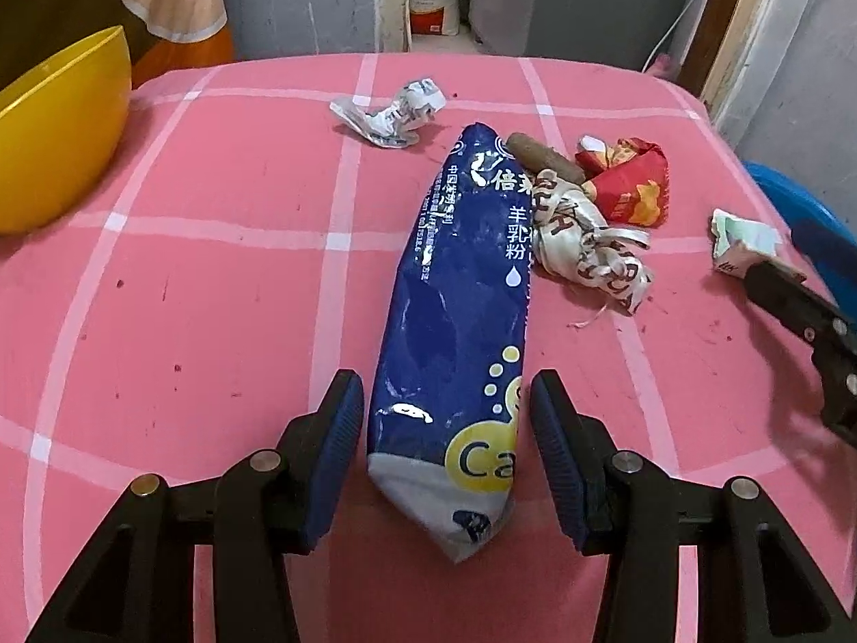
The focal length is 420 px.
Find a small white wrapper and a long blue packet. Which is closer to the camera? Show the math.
Small white wrapper: at (575, 243), depth ≈ 14.3 cm
Long blue packet: at (445, 391), depth ≈ 11.3 cm
Depths: 11.3 < 14.3
Closer: long blue packet
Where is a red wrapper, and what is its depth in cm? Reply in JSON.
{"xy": [628, 178], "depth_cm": 15.9}
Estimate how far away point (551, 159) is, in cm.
18.1
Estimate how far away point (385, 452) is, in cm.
10.4
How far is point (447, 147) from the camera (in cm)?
20.1
